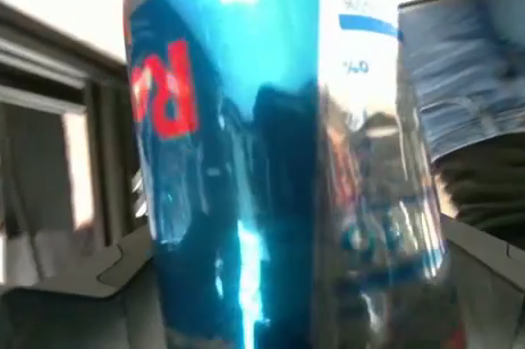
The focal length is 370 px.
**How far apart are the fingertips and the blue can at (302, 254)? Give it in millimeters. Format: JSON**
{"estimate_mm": 51}

